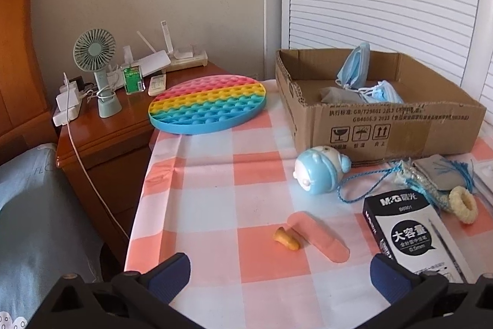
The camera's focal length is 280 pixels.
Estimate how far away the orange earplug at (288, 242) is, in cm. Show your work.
Real size ≈ 2.5 cm
Edge pixels: (275, 231), (298, 250)
Size in pixels = √((298 − 275)² + (250 − 231)²) = 30 px
Depth = focal length × real size ÷ size in pixels = 280 × 2.5 ÷ 30 = 23.3 cm
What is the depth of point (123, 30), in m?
0.677
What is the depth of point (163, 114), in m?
0.388
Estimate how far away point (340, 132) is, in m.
0.277
